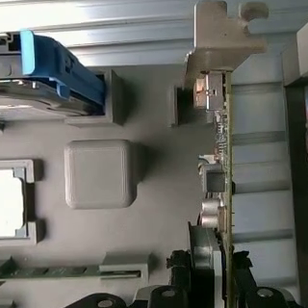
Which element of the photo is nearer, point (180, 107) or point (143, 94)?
point (180, 107)

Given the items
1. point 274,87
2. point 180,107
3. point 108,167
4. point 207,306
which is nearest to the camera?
point 207,306

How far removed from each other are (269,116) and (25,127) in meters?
0.193

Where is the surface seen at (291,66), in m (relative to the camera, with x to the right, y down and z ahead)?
(0.096, -0.062, 0.257)

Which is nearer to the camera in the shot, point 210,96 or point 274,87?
point 210,96

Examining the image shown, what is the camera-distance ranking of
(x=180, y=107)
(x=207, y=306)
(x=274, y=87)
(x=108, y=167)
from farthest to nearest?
(x=274, y=87) → (x=180, y=107) → (x=108, y=167) → (x=207, y=306)

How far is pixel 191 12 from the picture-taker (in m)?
0.300

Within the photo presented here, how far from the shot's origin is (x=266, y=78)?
0.970 feet

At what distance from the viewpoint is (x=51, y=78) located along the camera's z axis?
6.10 inches

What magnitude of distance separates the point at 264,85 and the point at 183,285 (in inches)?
8.55

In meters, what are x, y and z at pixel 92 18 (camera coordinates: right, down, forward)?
(-0.048, -0.108, 0.306)

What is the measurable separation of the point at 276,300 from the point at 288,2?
26.1 cm

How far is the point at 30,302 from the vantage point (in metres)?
0.309

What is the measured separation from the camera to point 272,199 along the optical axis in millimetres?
298

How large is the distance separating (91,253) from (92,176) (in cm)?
16.2

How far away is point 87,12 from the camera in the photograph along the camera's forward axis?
307 millimetres

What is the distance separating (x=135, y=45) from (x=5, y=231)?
174 mm

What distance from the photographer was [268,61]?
29.5 centimetres

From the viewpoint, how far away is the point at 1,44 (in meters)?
0.152

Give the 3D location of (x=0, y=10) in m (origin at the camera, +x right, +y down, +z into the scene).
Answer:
(-0.122, -0.115, 0.312)

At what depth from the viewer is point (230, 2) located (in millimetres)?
297

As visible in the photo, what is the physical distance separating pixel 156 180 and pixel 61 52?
15.8 cm

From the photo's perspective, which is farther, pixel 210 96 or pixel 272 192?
pixel 272 192
